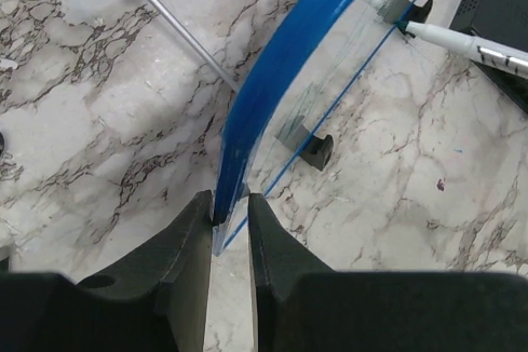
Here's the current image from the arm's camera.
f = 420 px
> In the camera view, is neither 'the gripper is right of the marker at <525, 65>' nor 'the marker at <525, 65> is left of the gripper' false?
No
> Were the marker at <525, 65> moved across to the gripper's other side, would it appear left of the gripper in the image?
Yes
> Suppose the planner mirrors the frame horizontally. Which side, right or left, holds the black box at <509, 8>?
Left
